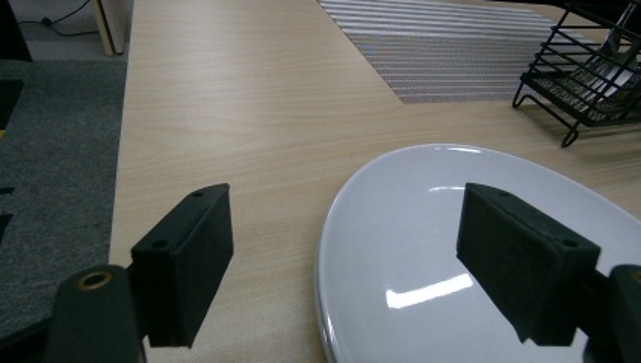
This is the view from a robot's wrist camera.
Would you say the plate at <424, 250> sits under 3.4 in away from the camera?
nope
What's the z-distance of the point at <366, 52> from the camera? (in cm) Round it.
About 36 cm.
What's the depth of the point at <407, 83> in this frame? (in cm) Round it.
32 cm from the camera.
